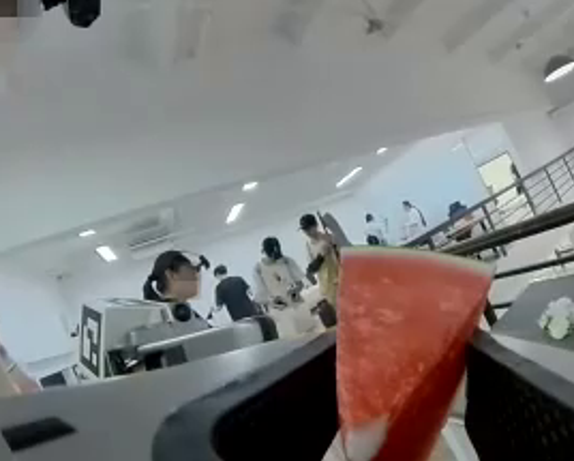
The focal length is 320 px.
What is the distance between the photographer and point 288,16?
3.13 m

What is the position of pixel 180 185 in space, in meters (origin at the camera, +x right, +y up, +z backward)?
(-0.910, 0.362, -2.853)

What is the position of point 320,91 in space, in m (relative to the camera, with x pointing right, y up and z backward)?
(0.312, 1.566, -3.476)

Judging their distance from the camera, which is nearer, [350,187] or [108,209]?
[108,209]

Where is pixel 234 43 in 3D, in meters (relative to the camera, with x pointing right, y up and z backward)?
(-0.651, 1.900, -3.178)

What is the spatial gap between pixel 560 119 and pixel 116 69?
822.6cm

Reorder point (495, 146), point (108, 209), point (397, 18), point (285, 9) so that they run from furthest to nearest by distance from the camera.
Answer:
point (495, 146) > point (397, 18) > point (285, 9) > point (108, 209)

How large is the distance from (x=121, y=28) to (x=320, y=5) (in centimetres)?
188.8

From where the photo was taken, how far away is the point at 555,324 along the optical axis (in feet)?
2.38

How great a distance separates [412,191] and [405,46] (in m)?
2.78

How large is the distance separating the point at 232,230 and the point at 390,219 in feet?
10.49

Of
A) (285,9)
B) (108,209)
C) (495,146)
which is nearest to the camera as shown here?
(108,209)

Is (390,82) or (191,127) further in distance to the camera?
(390,82)

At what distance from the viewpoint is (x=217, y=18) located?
2.85 meters

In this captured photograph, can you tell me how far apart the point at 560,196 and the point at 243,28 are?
250.75 inches

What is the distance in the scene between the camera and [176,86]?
2.95m

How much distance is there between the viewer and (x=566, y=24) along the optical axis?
11.794ft

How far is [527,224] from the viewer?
1.21 meters

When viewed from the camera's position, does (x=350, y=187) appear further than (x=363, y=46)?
Yes

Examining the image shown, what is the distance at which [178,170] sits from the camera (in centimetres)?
286.4

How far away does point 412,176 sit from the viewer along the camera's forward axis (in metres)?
5.88

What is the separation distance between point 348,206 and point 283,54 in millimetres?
3562

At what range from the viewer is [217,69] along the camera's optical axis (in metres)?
3.10
